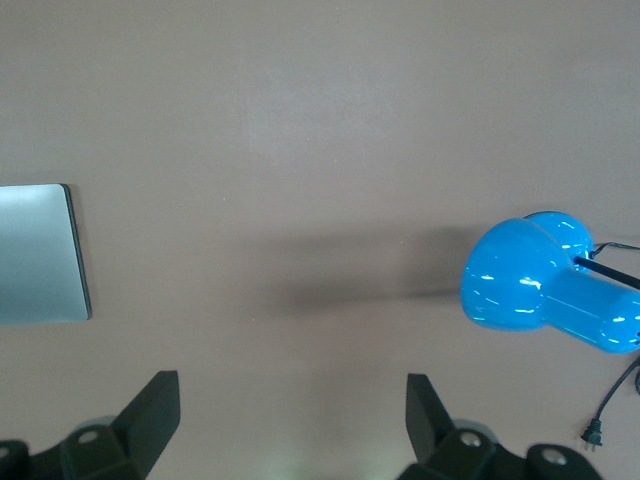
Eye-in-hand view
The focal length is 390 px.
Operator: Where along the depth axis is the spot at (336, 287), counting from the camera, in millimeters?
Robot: 592 mm
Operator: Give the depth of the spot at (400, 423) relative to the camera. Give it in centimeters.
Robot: 63.9 cm
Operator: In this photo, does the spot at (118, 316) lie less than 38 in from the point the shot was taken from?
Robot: yes
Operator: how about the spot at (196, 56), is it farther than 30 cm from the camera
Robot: yes
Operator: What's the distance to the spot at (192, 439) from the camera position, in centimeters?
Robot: 64.7 cm
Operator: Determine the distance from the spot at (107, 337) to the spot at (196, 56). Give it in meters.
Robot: 0.448 m
